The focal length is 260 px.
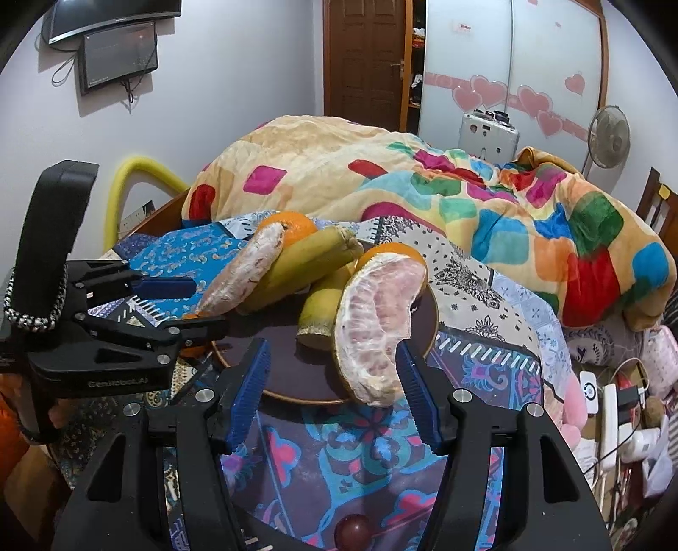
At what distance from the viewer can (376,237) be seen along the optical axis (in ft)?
1.22

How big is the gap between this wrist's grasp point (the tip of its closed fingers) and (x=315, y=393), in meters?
0.05

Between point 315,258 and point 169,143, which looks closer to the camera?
point 315,258

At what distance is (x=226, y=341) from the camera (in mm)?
192

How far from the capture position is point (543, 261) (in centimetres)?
35.6

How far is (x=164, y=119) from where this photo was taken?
0.96 metres

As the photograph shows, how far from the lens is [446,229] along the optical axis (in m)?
0.42

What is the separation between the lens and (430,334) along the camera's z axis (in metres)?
0.19

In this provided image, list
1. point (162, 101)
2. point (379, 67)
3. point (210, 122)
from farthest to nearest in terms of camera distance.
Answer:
1. point (379, 67)
2. point (210, 122)
3. point (162, 101)

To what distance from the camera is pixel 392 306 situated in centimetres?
16.7

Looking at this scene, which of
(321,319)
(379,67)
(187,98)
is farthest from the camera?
(379,67)

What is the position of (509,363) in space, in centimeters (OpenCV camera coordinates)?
(15.5, 7.2, 18.3)

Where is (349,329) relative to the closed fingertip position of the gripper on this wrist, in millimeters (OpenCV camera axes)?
(10, -7, 28)

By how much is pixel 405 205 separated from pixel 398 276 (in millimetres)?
272

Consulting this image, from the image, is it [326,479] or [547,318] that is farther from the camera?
[547,318]

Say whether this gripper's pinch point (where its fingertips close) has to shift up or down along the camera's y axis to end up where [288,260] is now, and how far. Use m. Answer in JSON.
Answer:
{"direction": "up", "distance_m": 0.052}

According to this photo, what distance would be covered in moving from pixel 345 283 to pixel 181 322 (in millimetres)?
130

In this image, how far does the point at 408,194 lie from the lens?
0.46 m

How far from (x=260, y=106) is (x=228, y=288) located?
2005mm

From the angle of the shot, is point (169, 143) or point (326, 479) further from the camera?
point (169, 143)

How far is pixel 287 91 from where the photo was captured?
1828 mm

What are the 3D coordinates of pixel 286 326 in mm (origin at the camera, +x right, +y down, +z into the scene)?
(-38, 39, 219)

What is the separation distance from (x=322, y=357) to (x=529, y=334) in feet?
0.69

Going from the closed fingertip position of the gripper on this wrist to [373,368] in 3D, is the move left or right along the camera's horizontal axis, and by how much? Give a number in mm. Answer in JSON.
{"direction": "right", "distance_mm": 23}

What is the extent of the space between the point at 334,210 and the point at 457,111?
66.88 inches

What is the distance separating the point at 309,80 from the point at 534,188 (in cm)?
241.3

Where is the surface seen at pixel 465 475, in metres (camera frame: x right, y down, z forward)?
(0.032, 0.047, 0.044)
